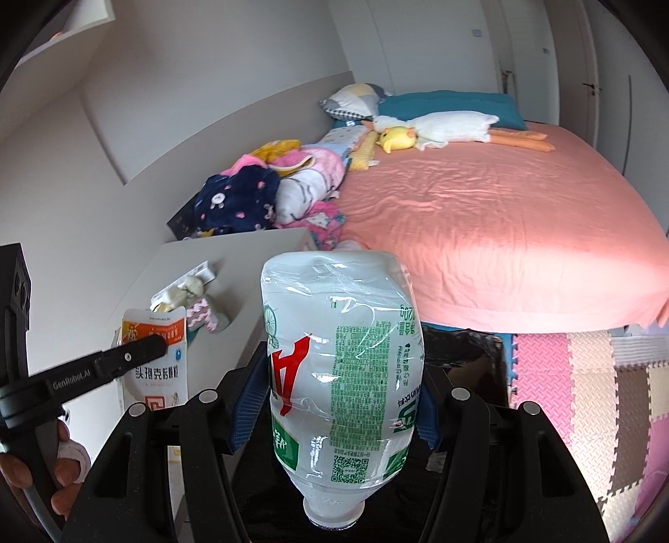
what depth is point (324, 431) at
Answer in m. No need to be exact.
Estimated at 0.08 m.
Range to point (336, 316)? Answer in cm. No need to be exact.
Around 9 cm.
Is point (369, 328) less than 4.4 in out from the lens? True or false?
true
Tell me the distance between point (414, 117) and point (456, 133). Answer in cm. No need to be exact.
I'd say 32 cm.
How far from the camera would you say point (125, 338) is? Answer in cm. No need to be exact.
Looks like 14 cm.
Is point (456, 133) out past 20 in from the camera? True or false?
true
